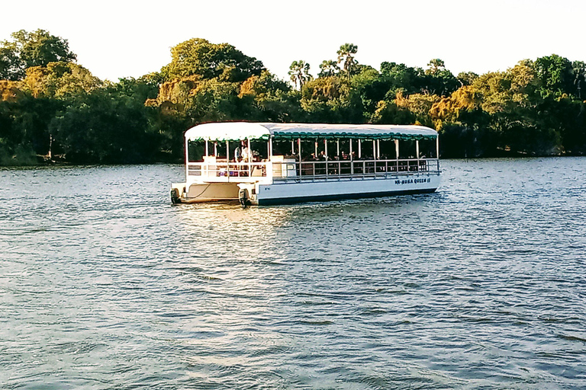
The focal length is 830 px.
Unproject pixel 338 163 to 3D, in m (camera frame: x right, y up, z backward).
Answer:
(2.16, 1.51, -39.38)

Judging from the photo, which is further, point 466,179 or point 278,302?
point 466,179

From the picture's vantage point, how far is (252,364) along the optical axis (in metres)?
12.1

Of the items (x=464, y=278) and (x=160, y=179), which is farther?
(x=160, y=179)

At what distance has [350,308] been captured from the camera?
50.9ft

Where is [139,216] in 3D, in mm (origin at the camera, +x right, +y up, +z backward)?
(-6230, -881, -33531)

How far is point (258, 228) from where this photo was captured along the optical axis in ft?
92.8

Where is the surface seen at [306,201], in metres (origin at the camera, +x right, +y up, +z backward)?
(0.60, -0.29, -36.97)

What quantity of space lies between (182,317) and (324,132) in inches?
952

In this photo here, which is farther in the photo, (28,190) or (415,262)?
(28,190)

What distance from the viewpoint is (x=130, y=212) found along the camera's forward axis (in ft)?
116

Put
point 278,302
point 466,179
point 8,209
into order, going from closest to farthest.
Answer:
point 278,302 < point 8,209 < point 466,179

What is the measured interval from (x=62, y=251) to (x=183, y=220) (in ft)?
27.5

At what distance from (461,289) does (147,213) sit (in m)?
20.1

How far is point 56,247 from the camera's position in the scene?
2431cm

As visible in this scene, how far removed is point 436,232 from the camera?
2733cm

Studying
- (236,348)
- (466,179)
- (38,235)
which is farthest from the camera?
(466,179)

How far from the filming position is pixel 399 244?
24359 mm

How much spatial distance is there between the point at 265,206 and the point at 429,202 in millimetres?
8797

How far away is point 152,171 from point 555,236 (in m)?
56.1

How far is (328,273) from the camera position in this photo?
19.4 meters

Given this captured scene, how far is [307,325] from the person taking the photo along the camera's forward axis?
46.8ft

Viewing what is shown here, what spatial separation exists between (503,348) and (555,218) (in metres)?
20.2
